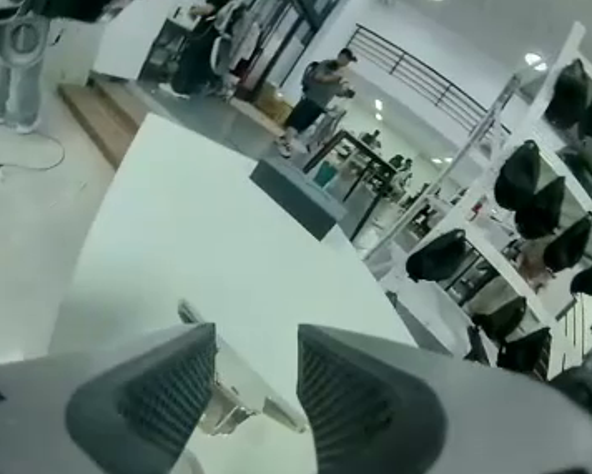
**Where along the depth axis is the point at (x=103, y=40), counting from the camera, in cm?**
143.2cm.

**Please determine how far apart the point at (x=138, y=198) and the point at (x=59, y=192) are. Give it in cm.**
120.7cm.

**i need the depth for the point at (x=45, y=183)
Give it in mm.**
911mm.

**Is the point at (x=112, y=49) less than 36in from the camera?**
No.

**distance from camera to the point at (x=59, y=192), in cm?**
95.4cm.

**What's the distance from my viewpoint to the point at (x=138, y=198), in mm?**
313mm.

